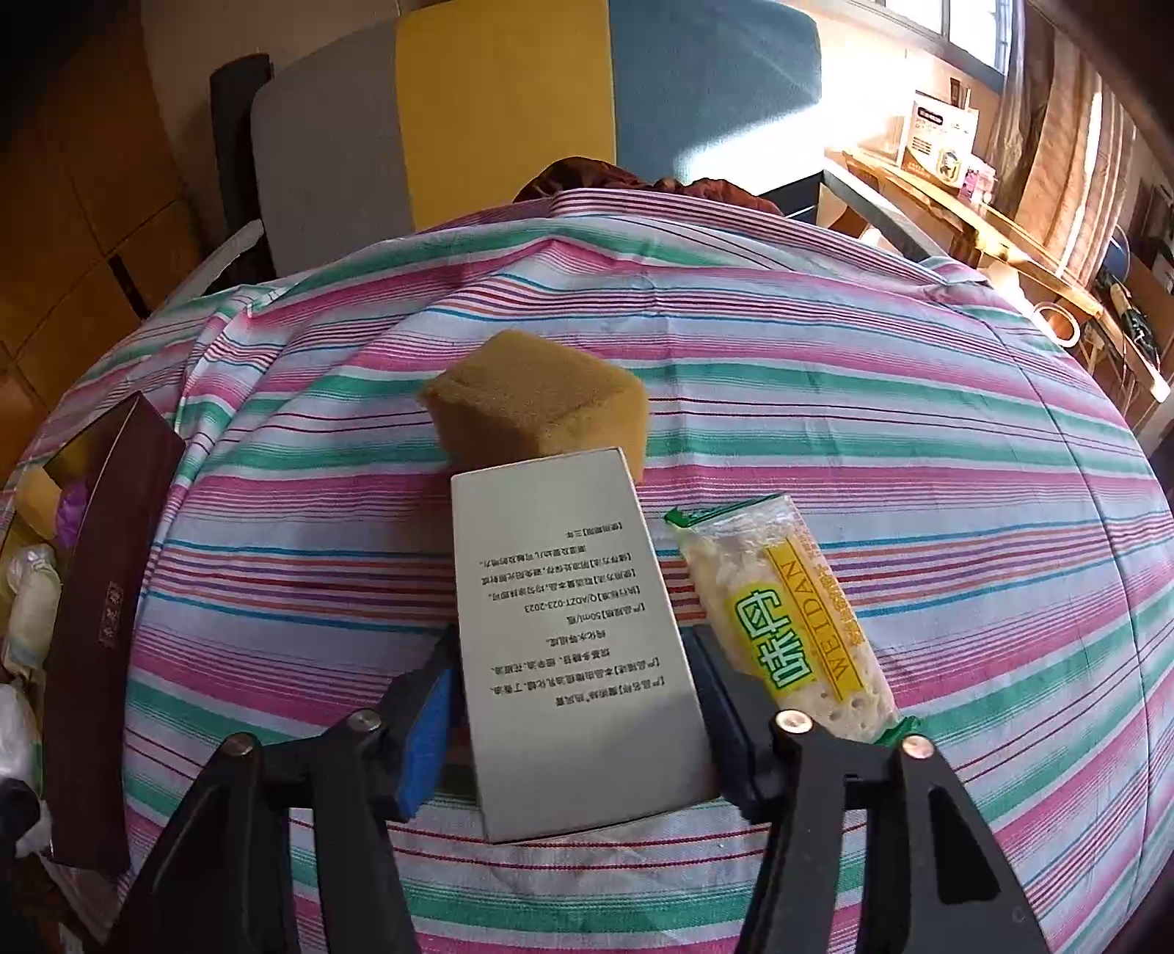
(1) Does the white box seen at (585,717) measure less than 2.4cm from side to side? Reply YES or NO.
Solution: NO.
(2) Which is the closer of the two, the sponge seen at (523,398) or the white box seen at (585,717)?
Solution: The white box is closer.
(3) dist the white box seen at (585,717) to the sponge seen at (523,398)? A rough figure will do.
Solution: About 10cm apart.
